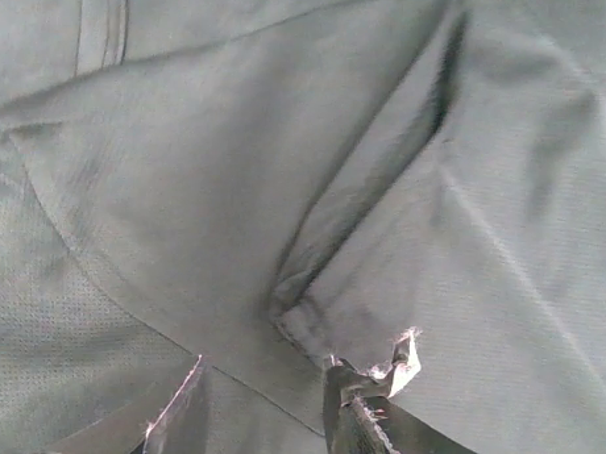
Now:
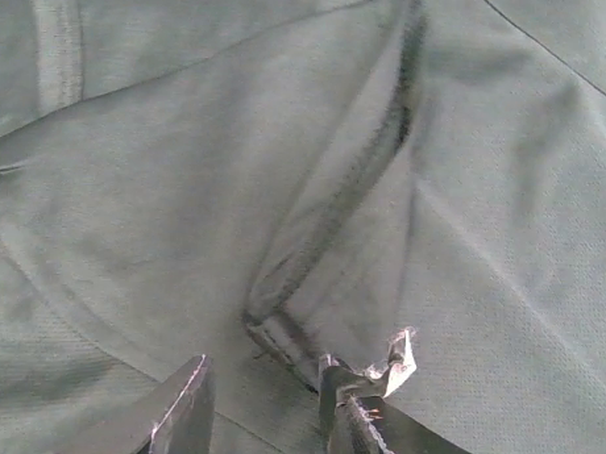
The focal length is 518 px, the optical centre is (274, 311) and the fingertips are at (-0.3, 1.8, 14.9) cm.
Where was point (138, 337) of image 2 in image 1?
[168, 305]
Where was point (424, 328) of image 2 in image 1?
[438, 312]
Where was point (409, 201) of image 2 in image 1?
[434, 191]
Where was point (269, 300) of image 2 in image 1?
[296, 281]
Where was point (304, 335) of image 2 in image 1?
[324, 319]
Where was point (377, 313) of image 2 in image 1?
[397, 298]
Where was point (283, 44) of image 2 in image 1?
[329, 26]
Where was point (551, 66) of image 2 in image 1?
[573, 74]
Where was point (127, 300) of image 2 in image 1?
[158, 267]
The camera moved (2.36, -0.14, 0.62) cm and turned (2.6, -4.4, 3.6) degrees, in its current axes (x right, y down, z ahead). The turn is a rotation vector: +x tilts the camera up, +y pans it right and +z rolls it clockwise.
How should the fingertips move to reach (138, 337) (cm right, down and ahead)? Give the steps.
In image 1: (168, 305)
Lens distortion: small
With the camera's turn undone = (168, 305) rotated by (-2.6, 4.4, -3.6) degrees = (209, 334)
Disparity in x = 209 - 138 = 71 px
Pixels from centre = 209 - 274 = -65 px
Depth = (focal length · move right - pixels from centre · move ahead) / disparity = (518 · 2.36 - (-65) · 0.62) / 71 = (1222.48 - (-40.3)) / 71 = 1262.78 / 71 = 17.8 cm
Right of the camera = (x - centre x) · depth / focal length = (138 - 274) · 17.8 / 518 = -4.7 cm
Down from the camera = (y - centre y) · depth / focal length = (337 - 311) · 17.8 / 518 = 0.9 cm
From the fingertips = (right, down, depth) - fingertips = (-4.7, 0.9, 17.8) - (-0.3, 1.8, 14.9) = (-4.4, -0.9, 2.9) cm
Between the fingers? no
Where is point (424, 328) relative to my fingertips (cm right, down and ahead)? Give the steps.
In image 1: (438, 312)
Lens distortion: small
With the camera's turn undone = (438, 312) rotated by (-2.6, 4.4, -3.6) degrees = (484, 324)
Disparity in x = 484 - 424 = 60 px
Pixels from centre = 484 - 274 = 210 px
Depth = (focal length · move right - pixels from centre · move ahead) / disparity = (518 · 2.36 - 210 · 0.62) / 60 = (1222.48 - 130.2) / 60 = 1092.28 / 60 = 18.2 cm
Right of the camera = (x - centre x) · depth / focal length = (424 - 274) · 18.2 / 518 = 5.3 cm
Down from the camera = (y - centre y) · depth / focal length = (328 - 311) · 18.2 / 518 = 0.6 cm
From the fingertips = (right, down, depth) - fingertips = (5.3, 0.6, 18.2) - (-0.3, 1.8, 14.9) = (5.6, -1.2, 3.3) cm
Between the fingers? no
